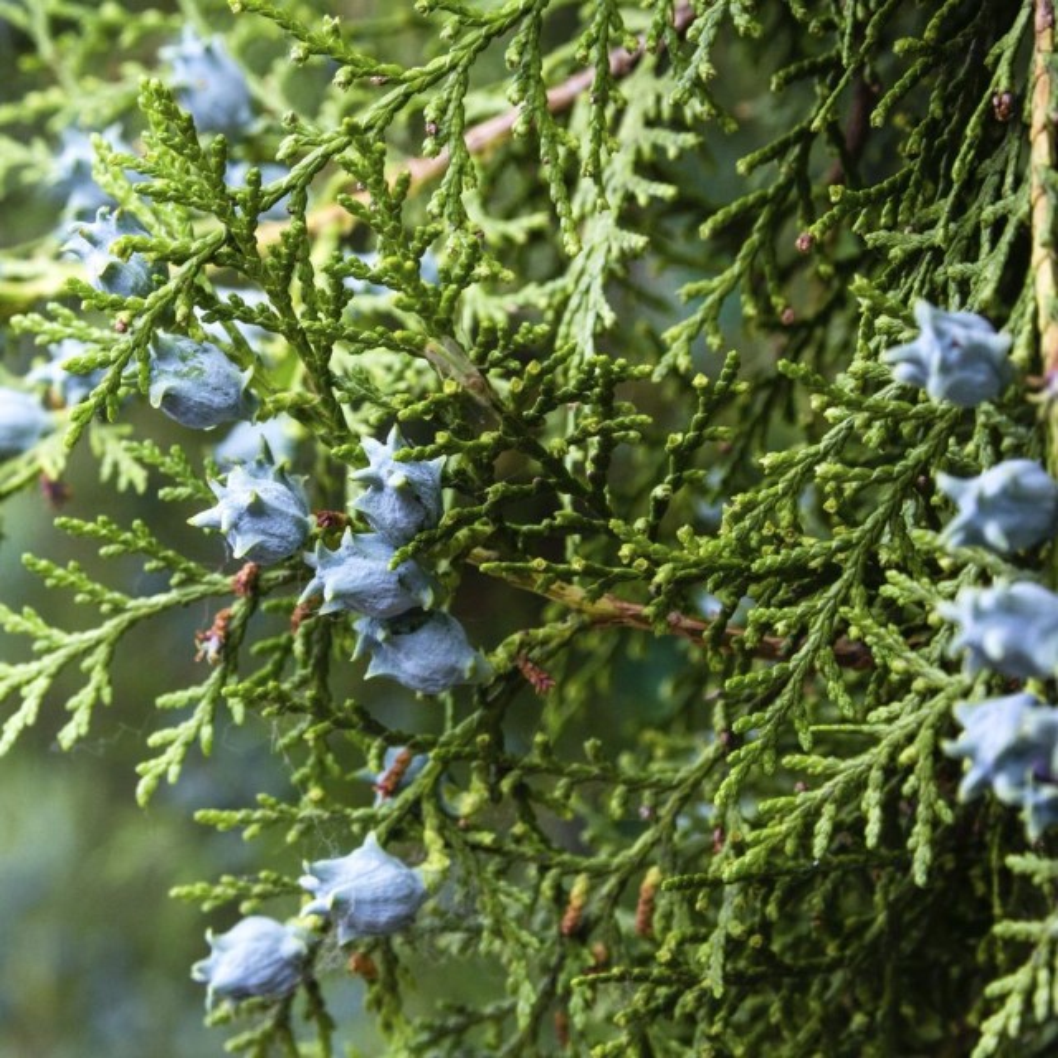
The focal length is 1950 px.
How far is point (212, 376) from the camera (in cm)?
26.4
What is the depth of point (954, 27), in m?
0.284
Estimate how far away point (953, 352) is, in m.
0.219
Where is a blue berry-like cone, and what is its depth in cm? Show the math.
Position in the image: (364, 891)
Edges: (301, 886), (425, 898)
Span in pixels = √((425 - 301)² + (898 - 886)²) = 125 px
Physical span ≈ 1.7 cm
Distance from the camera = focal length · physical span / span in pixels = 1950 · 1.7 / 125 = 26.5 cm
